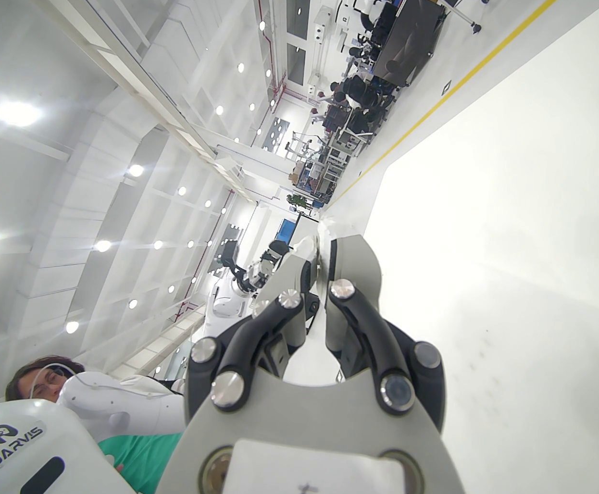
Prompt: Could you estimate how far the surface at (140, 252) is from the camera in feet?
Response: 15.2 feet

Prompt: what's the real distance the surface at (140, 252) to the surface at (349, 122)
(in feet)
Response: 17.3 feet

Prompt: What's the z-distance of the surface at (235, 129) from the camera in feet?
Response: 19.3 feet

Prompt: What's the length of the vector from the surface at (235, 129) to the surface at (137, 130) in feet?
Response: 9.9 feet

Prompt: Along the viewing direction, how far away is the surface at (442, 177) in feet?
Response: 1.3 feet

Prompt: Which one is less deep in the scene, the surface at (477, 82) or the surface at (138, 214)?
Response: the surface at (477, 82)

